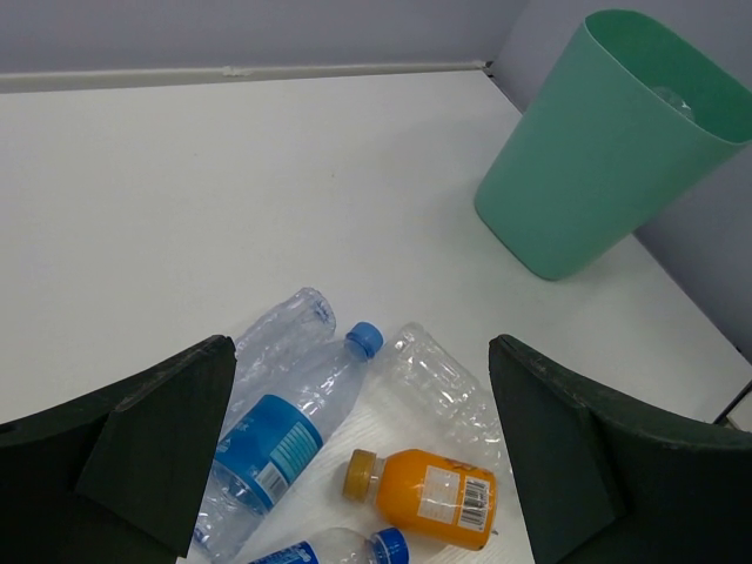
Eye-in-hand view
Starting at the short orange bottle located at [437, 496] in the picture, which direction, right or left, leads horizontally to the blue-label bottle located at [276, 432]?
left
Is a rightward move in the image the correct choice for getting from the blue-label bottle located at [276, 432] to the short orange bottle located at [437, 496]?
yes
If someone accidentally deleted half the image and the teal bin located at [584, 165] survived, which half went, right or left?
left
